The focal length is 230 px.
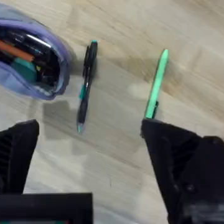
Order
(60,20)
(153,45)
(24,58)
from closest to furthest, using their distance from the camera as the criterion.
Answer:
(24,58), (60,20), (153,45)

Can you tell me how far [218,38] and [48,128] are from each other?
310 millimetres

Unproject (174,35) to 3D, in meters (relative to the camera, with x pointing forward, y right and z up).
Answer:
(0.370, 0.097, 0.122)

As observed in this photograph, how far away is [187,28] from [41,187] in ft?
1.148

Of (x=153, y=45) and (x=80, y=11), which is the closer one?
(x=80, y=11)

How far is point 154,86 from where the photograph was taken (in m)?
0.372

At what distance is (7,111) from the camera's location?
344 millimetres

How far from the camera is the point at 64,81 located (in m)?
0.314

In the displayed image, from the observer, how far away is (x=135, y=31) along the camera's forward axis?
1.174 ft

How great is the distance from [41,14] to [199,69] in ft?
0.868

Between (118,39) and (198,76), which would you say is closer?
(118,39)

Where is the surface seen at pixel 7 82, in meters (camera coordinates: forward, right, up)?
(0.260, -0.124, 0.035)

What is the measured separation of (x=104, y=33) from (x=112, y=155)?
0.198 m

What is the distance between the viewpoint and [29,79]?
1.023 ft

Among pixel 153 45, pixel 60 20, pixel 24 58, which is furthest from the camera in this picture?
pixel 153 45

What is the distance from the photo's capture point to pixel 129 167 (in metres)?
0.395

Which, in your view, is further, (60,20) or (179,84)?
(179,84)

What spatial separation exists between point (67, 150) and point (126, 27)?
0.218 meters

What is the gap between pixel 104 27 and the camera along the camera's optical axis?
0.348 metres

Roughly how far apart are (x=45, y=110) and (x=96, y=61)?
11.3 centimetres

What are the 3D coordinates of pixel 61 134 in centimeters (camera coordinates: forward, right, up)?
(36.5, -8.2, -3.6)

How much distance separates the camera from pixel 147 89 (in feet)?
1.238

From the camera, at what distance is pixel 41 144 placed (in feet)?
1.188
